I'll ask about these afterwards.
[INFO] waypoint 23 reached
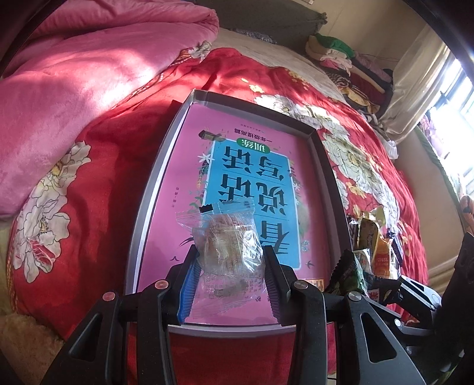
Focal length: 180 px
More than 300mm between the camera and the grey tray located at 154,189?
No
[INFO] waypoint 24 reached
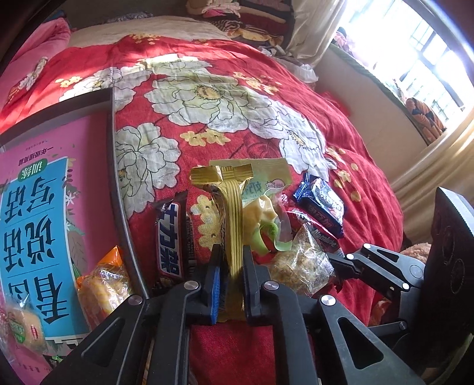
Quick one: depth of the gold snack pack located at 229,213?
105mm
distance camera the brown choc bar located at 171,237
119mm
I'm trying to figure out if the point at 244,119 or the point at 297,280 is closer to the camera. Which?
The point at 297,280
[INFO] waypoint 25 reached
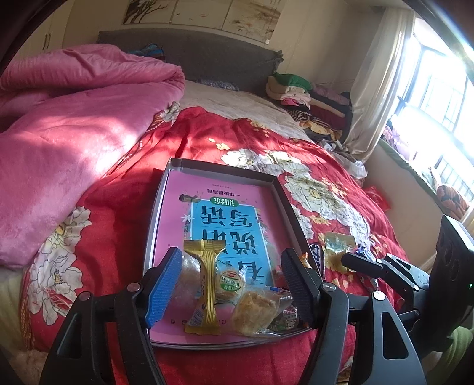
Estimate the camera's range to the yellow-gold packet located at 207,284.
154mm
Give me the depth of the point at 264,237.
290mm
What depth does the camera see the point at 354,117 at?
1467mm
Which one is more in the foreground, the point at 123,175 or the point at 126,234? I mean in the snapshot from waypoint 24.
The point at 126,234
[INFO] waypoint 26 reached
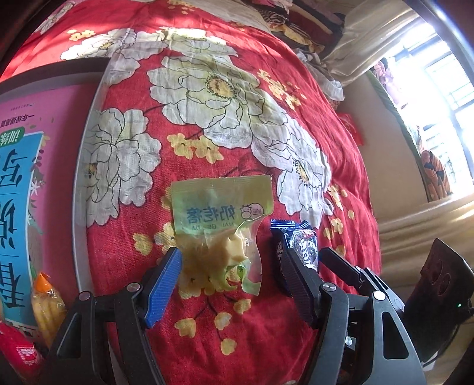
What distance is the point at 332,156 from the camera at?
255mm
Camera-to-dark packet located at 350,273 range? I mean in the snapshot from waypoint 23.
112mm
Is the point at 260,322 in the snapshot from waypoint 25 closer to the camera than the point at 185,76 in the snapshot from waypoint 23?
Yes
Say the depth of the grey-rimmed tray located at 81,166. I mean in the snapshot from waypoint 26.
95mm
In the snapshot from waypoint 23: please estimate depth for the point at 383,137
1028mm
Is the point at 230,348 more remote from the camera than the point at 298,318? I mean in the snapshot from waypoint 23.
Yes
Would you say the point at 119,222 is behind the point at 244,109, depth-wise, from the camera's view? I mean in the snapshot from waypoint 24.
No
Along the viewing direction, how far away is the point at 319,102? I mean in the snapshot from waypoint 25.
1528mm
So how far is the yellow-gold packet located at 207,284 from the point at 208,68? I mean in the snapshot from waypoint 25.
2038mm
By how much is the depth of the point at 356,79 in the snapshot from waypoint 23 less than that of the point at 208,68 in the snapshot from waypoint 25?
417mm
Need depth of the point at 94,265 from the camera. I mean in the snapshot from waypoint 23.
124mm
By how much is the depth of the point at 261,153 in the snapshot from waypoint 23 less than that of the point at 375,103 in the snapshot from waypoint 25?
968mm
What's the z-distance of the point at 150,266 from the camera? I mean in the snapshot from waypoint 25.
192mm
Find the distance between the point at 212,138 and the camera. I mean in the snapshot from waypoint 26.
162mm
